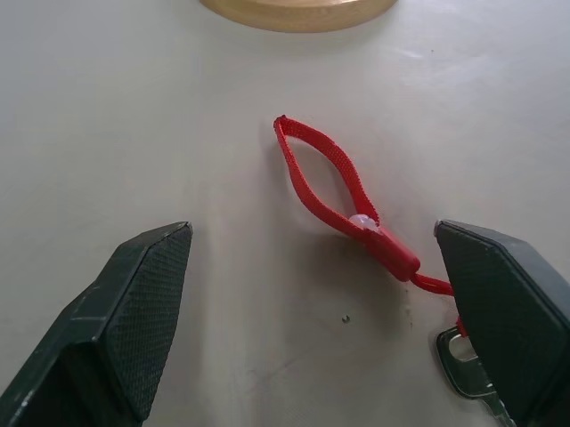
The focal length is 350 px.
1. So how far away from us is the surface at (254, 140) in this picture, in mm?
136 millimeters
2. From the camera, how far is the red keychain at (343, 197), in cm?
12.3 centimeters
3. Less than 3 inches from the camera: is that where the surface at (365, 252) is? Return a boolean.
false
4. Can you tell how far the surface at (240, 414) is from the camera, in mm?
89 millimeters
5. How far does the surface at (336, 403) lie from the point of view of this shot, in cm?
9.1 centimeters
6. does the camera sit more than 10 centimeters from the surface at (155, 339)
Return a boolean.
false
